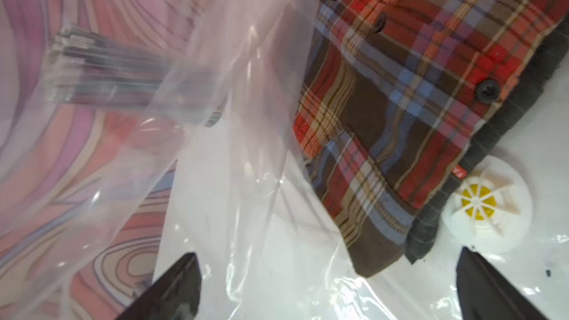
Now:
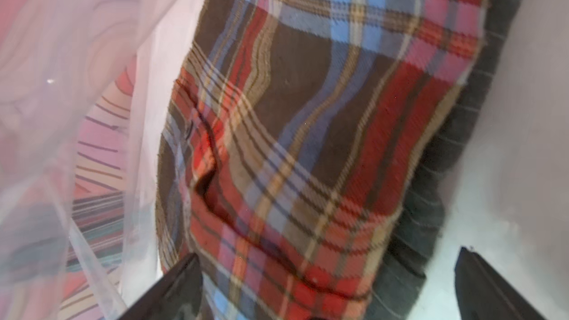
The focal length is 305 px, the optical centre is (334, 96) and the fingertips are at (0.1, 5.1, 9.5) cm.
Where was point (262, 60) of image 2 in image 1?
out of view
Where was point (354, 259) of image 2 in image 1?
[523, 48]
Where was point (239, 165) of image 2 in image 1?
out of view
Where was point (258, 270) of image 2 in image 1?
[448, 51]
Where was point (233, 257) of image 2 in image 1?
[428, 44]
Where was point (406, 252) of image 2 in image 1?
[539, 66]
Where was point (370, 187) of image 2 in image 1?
out of view
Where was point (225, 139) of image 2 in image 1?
out of view
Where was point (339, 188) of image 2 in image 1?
out of view
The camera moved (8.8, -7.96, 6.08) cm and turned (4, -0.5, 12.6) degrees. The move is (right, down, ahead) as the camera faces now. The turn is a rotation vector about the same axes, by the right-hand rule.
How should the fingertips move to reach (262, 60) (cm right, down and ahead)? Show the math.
Same point in image 1: out of view, so can't triangulate
Depth by eye: about 15.3 cm
Right of the camera = (x - centre x) * depth / focal length = (262 - 334) * 15.3 / 305 = -3.6 cm
Down from the camera = (y - centre y) * depth / focal length = (60 - 96) * 15.3 / 305 = -1.8 cm
Offset = (right, down, depth) - fingertips = (-3.6, -1.8, 15.3) - (0.1, 5.1, 9.5) = (-3.7, -6.9, 5.8) cm
Between the fingers? no
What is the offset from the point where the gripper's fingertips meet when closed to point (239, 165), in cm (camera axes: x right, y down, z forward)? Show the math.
Same point in image 1: out of view, so can't triangulate
Depth by eye: about 13.9 cm
Right of the camera: about -4.3 cm
Down from the camera: about 2.9 cm
Offset = (right, down, depth) - fingertips = (-4.3, 2.9, 13.9) - (0.1, 5.1, 9.5) = (-4.4, -2.2, 4.4) cm
Between the fingers? no
